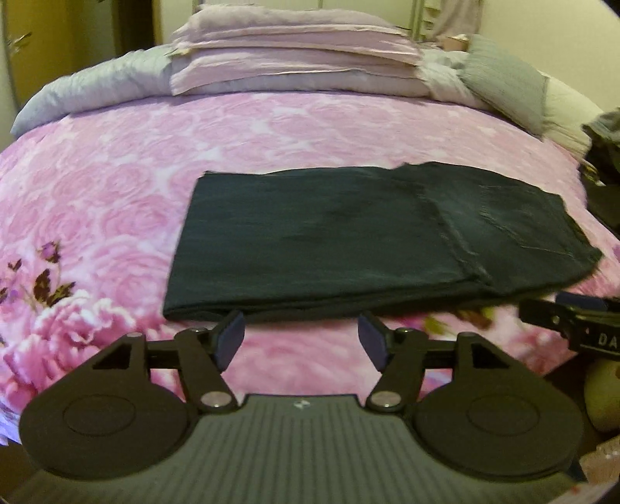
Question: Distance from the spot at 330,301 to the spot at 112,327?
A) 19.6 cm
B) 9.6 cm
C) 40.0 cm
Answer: A

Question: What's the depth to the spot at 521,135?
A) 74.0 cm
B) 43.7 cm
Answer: A

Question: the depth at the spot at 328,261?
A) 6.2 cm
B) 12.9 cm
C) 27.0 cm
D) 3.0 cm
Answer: C

